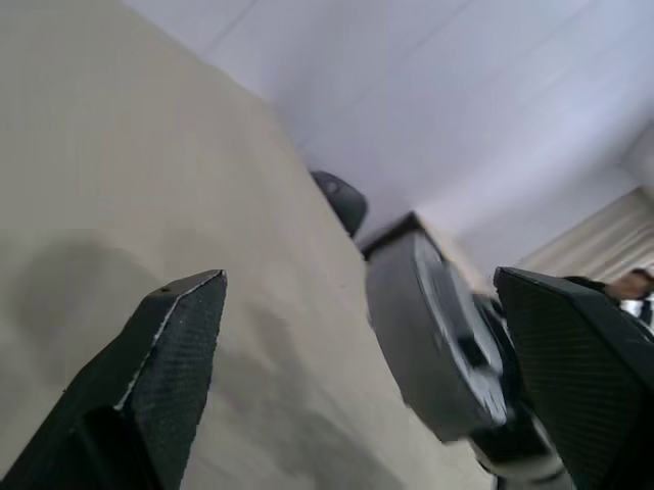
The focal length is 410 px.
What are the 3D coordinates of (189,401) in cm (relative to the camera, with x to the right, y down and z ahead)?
(-2.7, 3.0, 7.8)

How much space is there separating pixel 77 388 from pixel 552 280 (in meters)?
0.093

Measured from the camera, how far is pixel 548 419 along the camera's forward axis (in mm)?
83

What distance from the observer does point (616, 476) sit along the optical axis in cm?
6.5

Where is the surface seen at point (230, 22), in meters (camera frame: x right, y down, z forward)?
(-0.170, -0.405, 0.708)

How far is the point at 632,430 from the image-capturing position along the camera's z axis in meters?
0.061

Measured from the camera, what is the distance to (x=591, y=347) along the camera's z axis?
6.8cm

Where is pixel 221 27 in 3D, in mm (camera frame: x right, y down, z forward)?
(-186, -398, 707)

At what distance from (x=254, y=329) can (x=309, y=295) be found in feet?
0.408

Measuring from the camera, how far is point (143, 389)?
0.061 metres

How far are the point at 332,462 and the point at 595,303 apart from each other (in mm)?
278

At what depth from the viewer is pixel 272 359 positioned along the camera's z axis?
0.320 m

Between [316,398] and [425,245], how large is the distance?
217 mm

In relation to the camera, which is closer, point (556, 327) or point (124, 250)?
point (556, 327)

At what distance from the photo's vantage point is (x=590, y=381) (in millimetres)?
69

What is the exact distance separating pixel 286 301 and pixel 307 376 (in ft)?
0.258

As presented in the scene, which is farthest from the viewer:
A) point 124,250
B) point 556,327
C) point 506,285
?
point 124,250

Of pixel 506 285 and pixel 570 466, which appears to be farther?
pixel 506 285

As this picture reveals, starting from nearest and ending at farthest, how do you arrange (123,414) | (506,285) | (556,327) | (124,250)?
(123,414) < (556,327) < (506,285) < (124,250)

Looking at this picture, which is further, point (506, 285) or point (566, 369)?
point (506, 285)

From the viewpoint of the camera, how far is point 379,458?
1.178 feet

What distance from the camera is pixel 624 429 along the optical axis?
0.062 m
